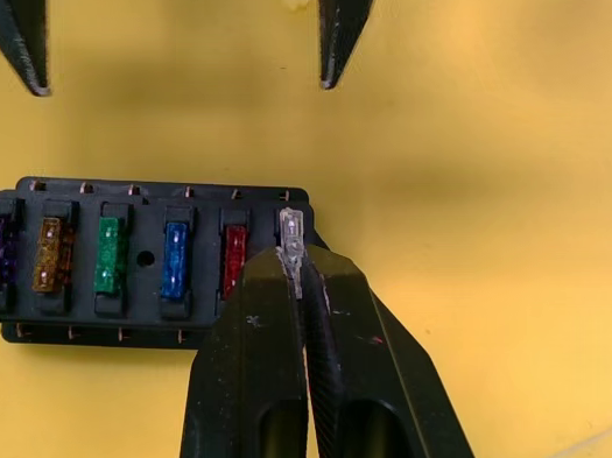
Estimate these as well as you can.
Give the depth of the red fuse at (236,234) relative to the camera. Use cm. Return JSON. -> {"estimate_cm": 12}
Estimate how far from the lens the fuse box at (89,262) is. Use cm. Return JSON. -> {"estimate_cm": 12}
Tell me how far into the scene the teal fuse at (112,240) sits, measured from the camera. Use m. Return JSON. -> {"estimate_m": 0.12}
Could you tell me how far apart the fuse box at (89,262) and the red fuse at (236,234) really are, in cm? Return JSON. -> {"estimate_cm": 4}
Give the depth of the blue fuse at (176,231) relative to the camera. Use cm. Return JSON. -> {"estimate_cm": 12}
